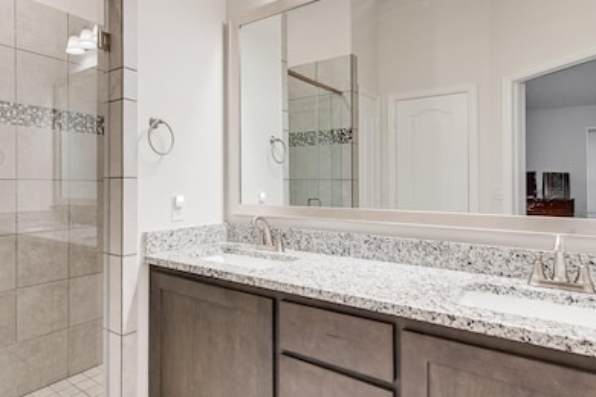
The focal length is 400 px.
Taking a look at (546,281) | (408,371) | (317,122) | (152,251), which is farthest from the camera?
(317,122)

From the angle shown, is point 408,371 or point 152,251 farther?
point 152,251

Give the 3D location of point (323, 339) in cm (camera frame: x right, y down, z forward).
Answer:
(6, 44, 131)

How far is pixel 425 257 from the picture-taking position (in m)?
1.71

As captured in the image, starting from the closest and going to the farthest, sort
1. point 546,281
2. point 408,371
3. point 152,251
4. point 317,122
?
point 408,371
point 546,281
point 152,251
point 317,122

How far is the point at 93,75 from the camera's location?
165 cm

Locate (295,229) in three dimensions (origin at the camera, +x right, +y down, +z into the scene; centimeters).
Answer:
(-3, 15, 202)

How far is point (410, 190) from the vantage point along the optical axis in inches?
69.9

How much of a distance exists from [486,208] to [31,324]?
1953 millimetres

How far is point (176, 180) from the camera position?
1880 mm

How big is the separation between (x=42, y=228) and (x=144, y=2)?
1.14 meters

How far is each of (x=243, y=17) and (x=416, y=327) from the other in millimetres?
1737

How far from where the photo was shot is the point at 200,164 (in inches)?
79.5

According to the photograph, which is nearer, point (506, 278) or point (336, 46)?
point (506, 278)

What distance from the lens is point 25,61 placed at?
5.03 feet

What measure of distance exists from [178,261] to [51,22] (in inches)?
47.1

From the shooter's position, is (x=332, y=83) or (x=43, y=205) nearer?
(x=43, y=205)

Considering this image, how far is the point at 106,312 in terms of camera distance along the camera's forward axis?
168 centimetres

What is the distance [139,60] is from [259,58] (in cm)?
71

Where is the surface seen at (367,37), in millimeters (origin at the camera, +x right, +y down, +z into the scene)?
(292, -729, 1854)

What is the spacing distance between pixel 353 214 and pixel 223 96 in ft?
3.14

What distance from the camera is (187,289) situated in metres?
1.60

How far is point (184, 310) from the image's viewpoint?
162 centimetres
